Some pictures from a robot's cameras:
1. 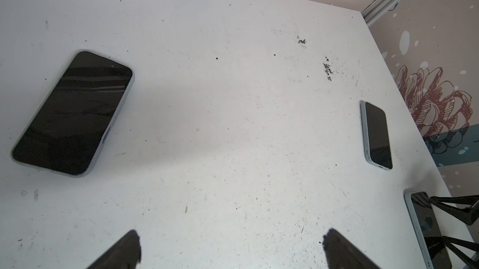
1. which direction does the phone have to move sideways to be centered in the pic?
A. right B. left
A.
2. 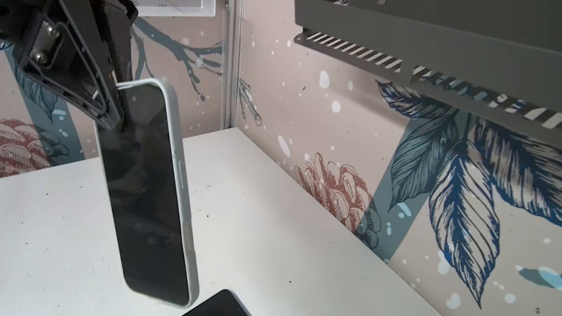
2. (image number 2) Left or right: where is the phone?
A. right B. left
B.
